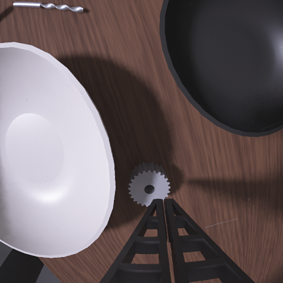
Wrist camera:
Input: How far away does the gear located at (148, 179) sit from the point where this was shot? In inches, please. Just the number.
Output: 5.0
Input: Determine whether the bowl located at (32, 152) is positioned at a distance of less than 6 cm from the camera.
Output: No
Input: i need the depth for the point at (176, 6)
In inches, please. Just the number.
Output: 3.8
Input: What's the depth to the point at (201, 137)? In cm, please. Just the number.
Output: 14.0
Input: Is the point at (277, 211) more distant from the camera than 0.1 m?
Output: Yes
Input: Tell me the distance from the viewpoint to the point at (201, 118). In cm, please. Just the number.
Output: 13.6
